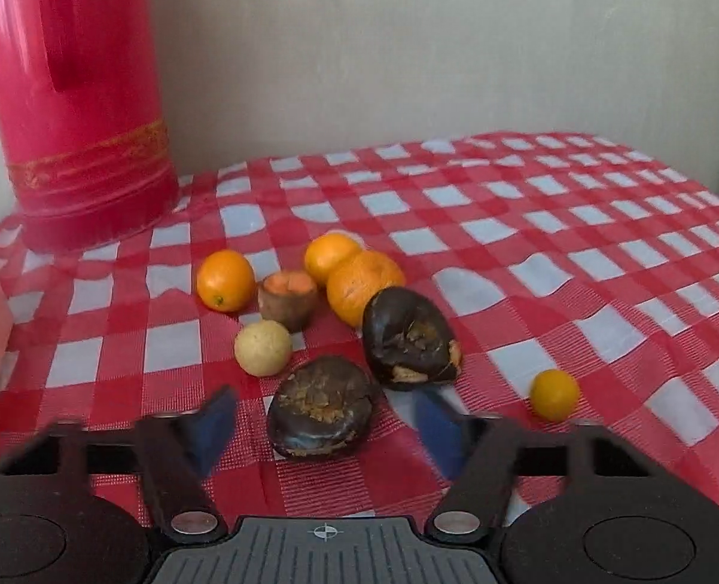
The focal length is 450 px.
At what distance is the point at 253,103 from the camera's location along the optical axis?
415 millimetres

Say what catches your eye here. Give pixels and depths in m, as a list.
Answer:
- dark shrivelled fruit (320, 407): 0.152 m

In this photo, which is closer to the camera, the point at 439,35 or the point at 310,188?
the point at 310,188

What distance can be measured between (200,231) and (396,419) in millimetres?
208

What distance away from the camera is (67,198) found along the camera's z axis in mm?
263

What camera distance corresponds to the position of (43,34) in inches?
7.61

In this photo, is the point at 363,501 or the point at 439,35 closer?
the point at 363,501

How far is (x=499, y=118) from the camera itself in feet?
1.69

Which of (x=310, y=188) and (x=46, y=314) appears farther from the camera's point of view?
(x=310, y=188)

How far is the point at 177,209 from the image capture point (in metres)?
0.33

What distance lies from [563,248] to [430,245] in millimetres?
95

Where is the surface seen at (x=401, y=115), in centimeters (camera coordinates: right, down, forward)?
(5.0, -19.7, 47.4)

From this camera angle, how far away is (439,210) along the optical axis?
33.0cm

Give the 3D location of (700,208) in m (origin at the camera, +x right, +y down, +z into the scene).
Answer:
(0.354, -0.083, 0.356)

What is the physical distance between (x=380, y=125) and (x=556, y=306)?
12.56 inches

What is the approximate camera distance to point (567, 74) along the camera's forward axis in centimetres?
50.9

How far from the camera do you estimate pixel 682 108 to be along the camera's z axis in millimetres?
610

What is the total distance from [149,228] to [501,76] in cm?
43.5
